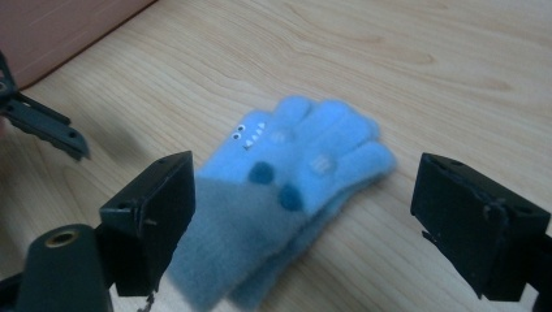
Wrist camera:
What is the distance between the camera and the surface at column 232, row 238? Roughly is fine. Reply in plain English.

The range from the camera to the surface at column 232, row 238 is 5 inches.

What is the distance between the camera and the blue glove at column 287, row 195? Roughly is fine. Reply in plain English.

The range from the camera to the blue glove at column 287, row 195 is 6 inches.

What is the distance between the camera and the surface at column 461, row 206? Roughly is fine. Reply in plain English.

The range from the camera to the surface at column 461, row 206 is 3 inches.

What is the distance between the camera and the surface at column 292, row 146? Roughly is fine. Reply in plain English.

The range from the camera to the surface at column 292, row 146 is 6 inches.

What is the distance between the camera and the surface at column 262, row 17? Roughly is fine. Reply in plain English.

The range from the camera to the surface at column 262, row 17 is 10 inches.

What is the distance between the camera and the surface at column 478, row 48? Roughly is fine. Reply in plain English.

The range from the camera to the surface at column 478, row 48 is 8 inches.

